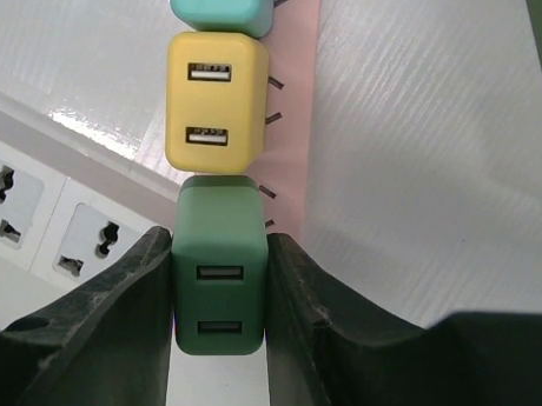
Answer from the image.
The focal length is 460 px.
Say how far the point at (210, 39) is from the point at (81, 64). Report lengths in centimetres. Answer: ~10.0 cm
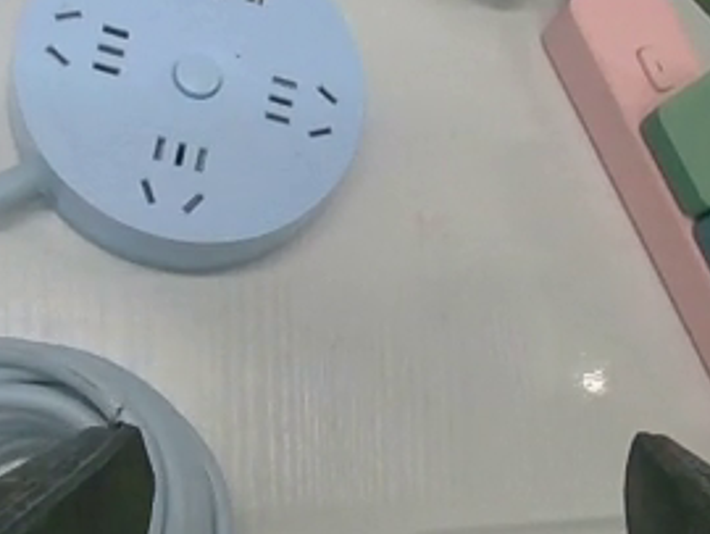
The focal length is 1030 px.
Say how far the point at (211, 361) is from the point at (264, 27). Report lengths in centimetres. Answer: ~10.7 cm
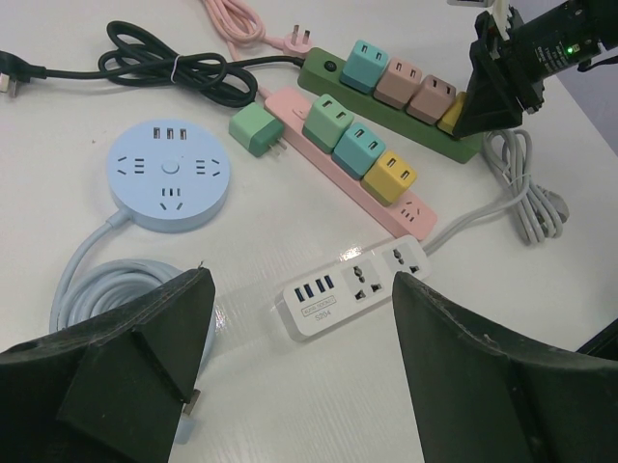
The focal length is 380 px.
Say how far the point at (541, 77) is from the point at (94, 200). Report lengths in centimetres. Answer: ~44.1 cm
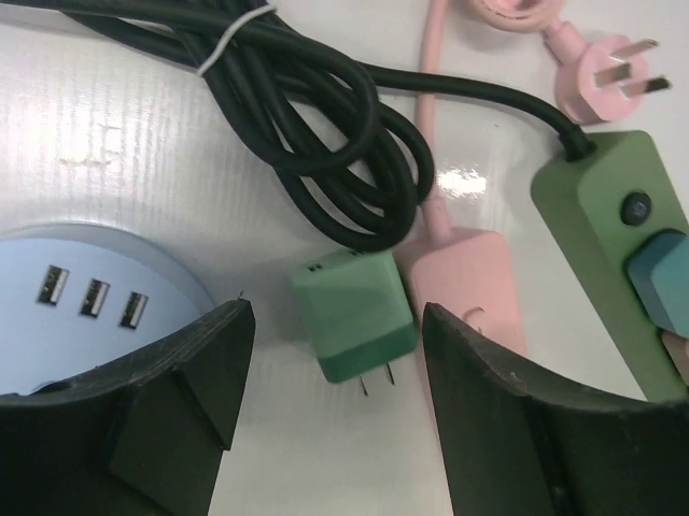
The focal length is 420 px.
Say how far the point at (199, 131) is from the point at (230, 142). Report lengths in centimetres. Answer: ~1.2 cm
